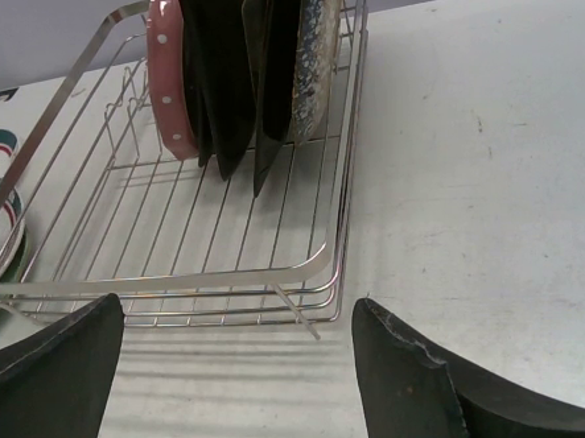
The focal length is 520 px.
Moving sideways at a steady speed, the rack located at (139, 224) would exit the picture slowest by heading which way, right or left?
Right

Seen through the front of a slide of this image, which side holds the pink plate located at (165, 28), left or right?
Left

